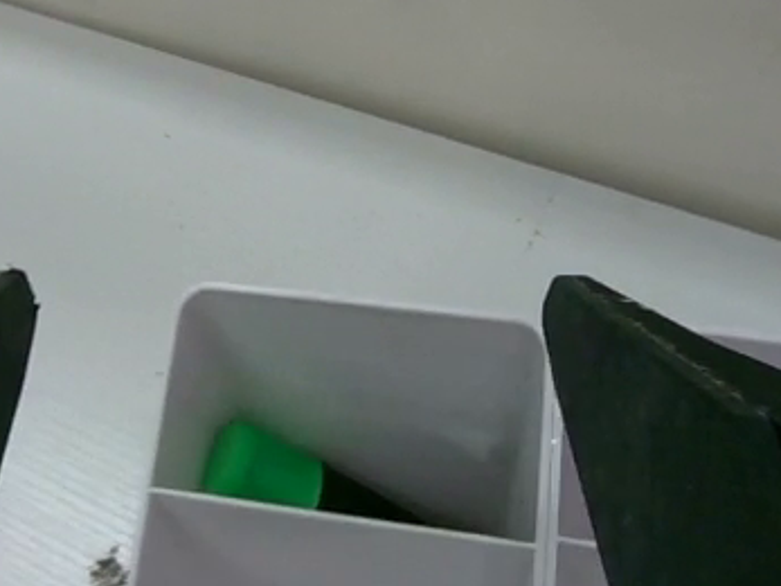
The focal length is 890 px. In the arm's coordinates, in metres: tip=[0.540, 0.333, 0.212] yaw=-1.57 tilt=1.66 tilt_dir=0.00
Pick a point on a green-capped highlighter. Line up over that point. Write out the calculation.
Green-capped highlighter: pixel (253, 465)
Spot straight below the gripper: (306, 545)
Offset right in the image ≈ -0.015 m
Offset up in the image ≈ 0.026 m
Image right, in the arm's axes = (cos(yaw), sin(yaw)) = (cos(-1.57), sin(-1.57)) = (0.001, -1.000)
Image up, in the arm's axes = (-sin(yaw), cos(yaw)) = (1.000, 0.001)
Move = offset right × image right + offset up × image up = -0.015 × (0.001, -1.000) + 0.026 × (1.000, 0.001) = (0.026, 0.015) m
New position = tip + move = (0.540, 0.333) + (0.026, 0.015) = (0.566, 0.348) m
Length of the move = √(0.026² + 0.015²) = 0.030 m
Lined up to begin with (within 0.02 m)? 0.030 ≥ 0.02, so no
